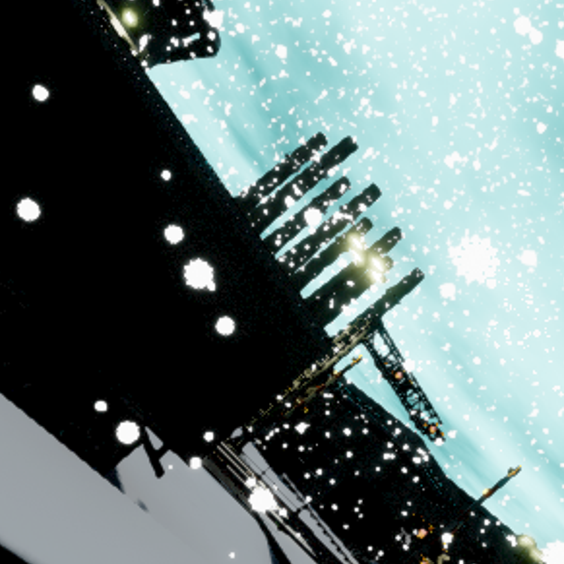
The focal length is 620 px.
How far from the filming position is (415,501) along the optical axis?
52.3 metres

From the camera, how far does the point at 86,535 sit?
18.3 feet

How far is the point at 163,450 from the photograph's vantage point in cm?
943

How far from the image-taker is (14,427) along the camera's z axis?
251 inches

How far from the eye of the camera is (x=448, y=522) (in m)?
19.6

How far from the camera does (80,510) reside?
5987 millimetres

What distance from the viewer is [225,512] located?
14.5 meters

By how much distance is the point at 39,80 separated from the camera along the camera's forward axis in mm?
7382

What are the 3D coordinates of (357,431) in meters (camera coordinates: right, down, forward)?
(7.09, 14.21, 55.76)

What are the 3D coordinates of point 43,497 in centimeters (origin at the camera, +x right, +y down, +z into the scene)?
(-217, 200, 552)

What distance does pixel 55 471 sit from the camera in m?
6.31

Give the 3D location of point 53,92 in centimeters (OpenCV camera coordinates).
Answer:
(-245, -193, 745)
